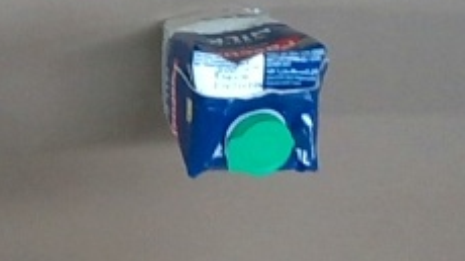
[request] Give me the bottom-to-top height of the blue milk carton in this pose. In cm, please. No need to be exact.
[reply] 21
